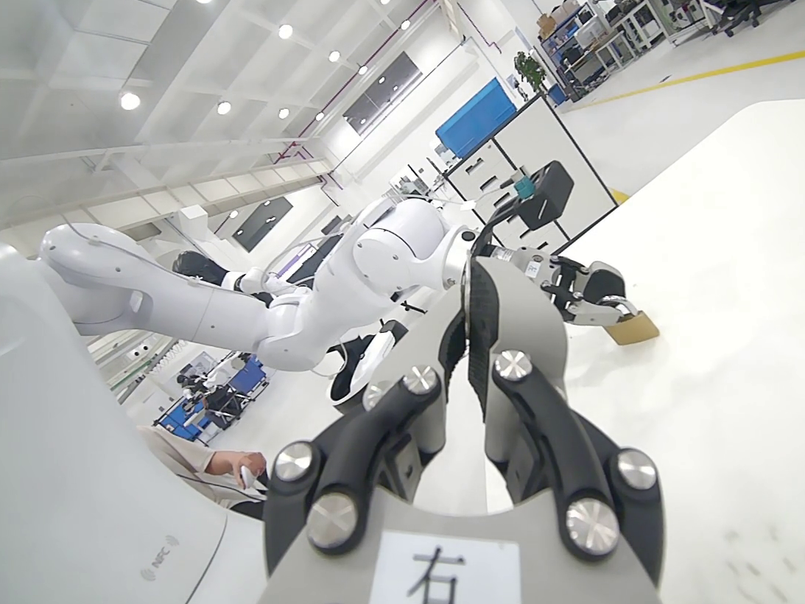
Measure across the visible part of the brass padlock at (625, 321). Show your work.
True size ≈ 3.8 cm
Edges: (611, 336), (637, 310)
Size in the image = √((637 - 611)² + (336 - 310)²) = 37 px
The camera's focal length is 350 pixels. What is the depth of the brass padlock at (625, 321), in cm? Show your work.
Depth = focal length × true size / size in the image = 350 × 3.8 / 37 = 35.9 cm
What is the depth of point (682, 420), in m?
0.262
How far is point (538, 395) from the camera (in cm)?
8.2
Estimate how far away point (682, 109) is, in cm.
262.7
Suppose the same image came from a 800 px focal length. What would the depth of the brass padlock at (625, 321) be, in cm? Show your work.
Depth = focal length × true size / size in the image = 800 × 3.8 / 37 = 82.2 cm
